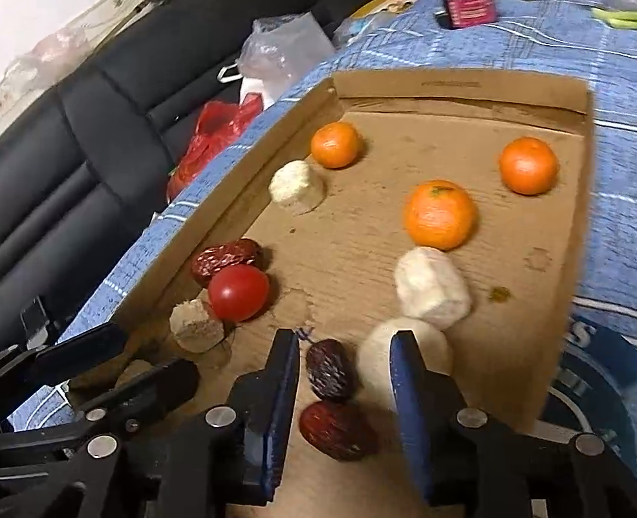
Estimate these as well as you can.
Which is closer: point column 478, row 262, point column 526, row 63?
I'd say point column 478, row 262.
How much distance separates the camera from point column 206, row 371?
The depth is 7.9 inches.
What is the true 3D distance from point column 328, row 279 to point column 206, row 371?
Around 3.3 inches.
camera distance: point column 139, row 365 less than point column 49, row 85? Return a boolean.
true
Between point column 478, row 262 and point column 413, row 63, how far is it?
They're about 9.1 inches apart.
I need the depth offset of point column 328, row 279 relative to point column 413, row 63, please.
That's about -4.5 inches.
